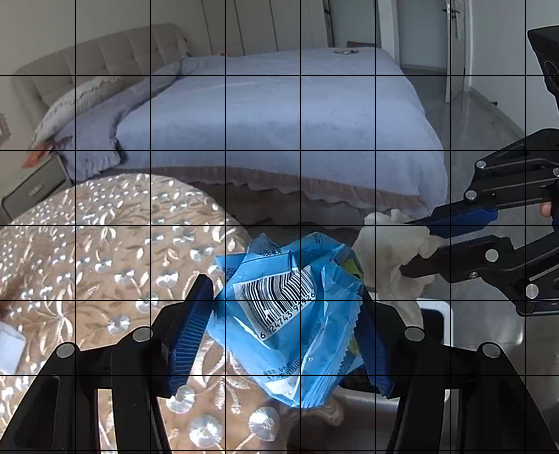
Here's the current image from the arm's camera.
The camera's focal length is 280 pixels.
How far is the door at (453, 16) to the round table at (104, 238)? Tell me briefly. It's about 118.2 inches.
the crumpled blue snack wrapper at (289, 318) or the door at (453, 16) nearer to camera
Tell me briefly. The crumpled blue snack wrapper, I think.
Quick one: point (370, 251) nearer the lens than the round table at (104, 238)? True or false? true
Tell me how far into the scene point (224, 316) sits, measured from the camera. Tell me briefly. That's 4.2 inches.
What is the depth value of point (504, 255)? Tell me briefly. Roughly 3.9 inches from the viewpoint.
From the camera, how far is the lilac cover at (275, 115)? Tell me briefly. Depth: 31.9 inches.
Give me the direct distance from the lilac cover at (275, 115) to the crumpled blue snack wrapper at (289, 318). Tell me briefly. Just about 31.7 inches.
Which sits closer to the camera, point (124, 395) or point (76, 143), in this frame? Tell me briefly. Pretty sure it's point (124, 395).
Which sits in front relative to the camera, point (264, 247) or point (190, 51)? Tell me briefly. Point (264, 247) is closer to the camera.
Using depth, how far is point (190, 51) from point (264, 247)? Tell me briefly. It comes to 131.6 inches.
